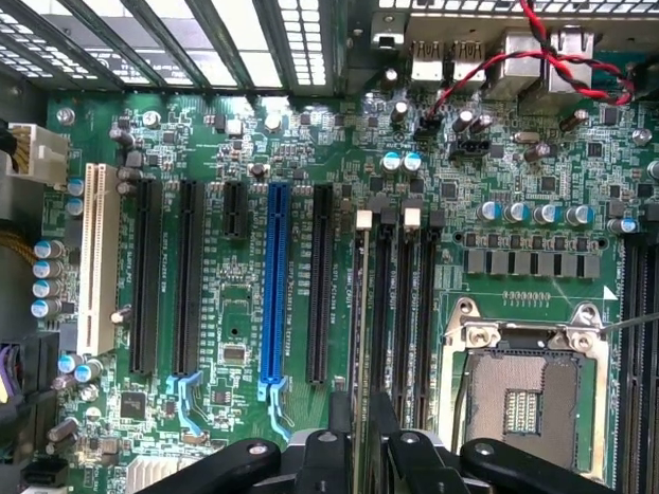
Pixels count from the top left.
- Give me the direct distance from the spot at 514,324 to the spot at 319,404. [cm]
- That's roughly 9.7 centimeters.
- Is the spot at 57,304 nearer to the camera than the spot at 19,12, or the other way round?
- The closer one is the spot at 19,12.
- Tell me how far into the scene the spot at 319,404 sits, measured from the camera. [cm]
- It's 19.5 centimeters away.
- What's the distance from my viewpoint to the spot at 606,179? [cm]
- Depth: 19.3 centimeters.
